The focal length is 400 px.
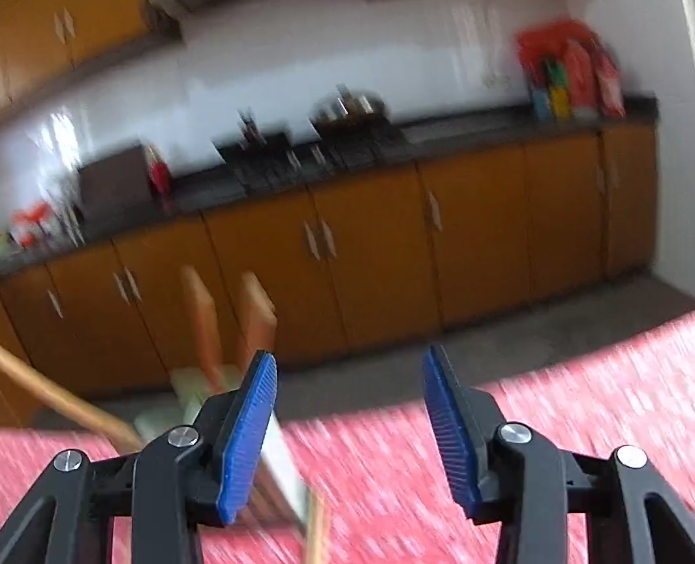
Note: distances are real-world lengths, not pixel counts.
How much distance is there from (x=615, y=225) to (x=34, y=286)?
252.4 centimetres

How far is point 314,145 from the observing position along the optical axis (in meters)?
1.606

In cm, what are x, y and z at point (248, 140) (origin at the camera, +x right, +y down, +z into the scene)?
(-35.8, -50.9, 136.7)

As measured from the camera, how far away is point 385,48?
5.424 ft

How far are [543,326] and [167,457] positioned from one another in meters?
1.675

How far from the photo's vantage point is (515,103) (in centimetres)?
178.7

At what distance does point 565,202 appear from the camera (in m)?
1.410

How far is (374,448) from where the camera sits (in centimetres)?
39.3

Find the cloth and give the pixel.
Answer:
(677,454)

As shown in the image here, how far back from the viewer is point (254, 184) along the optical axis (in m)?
1.384

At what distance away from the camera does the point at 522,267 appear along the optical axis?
150.6 centimetres

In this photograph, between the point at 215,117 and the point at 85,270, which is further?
the point at 215,117

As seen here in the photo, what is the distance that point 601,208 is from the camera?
1430mm

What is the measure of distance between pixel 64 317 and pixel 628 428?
1.847m

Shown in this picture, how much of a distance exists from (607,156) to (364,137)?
101.5 centimetres

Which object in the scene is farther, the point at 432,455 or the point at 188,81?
the point at 188,81

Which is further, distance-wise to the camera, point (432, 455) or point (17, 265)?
point (17, 265)

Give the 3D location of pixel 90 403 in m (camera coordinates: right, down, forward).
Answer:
(-1.228, 0.604, 1.587)
